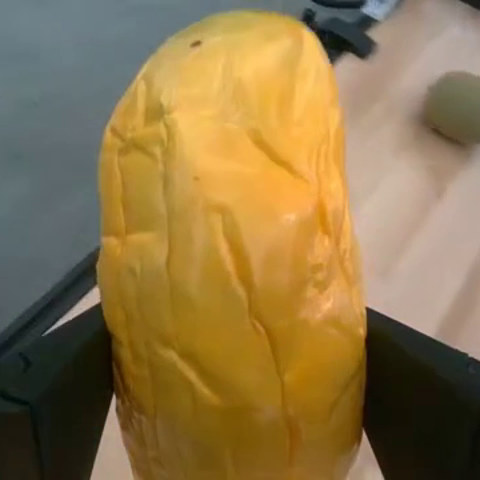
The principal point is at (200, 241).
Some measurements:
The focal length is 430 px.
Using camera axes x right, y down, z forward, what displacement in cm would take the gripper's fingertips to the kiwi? 21.5, -13.3, 24.5
